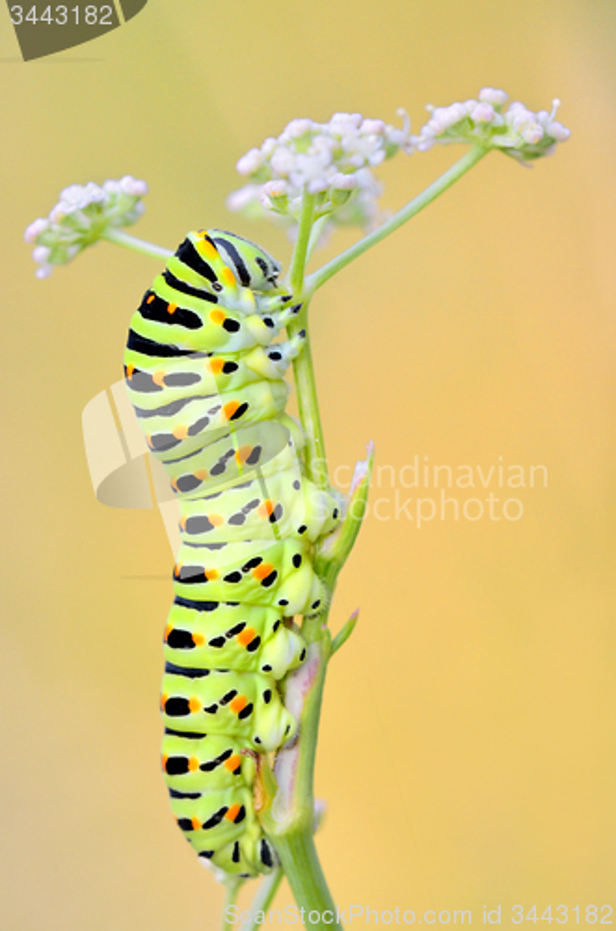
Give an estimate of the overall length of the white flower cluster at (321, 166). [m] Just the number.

0.012

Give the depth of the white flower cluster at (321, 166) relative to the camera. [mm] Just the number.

79

